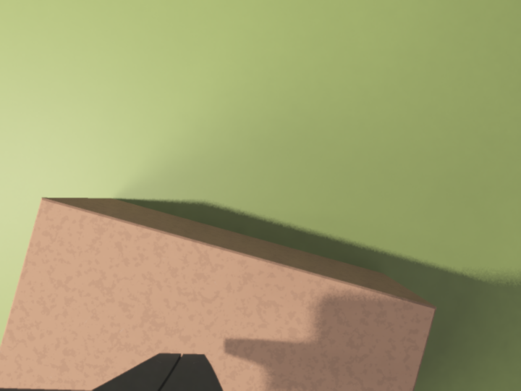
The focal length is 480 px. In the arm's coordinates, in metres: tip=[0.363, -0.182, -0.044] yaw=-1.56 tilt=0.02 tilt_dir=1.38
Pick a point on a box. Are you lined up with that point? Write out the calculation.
Box: pixel (200, 300)
Spot straight below the gripper: (193, 338)
Error right in the image ≈ 0.002 m
Error up in the image ≈ 0.015 m
Image right, in the arm's axes = (cos(yaw), sin(yaw)) = (cos(-1.56), sin(-1.56)) = (0.011, -1.000)
Image up, in the arm's axes = (-sin(yaw), cos(yaw)) = (1.000, 0.011)
Move = error right · image right + error up · image up = 0.002 · (0.011, -1.000) + 0.015 · (1.000, 0.011) = (0.015, -0.002) m
New position = tip + move = (0.363, -0.182) + (0.015, -0.002) = (0.378, -0.184) m
Distance to move = √(0.015² + (-0.002)²) = 0.015 m
Lined up (within 0.02 m)? 0.015 < 0.02, so yes
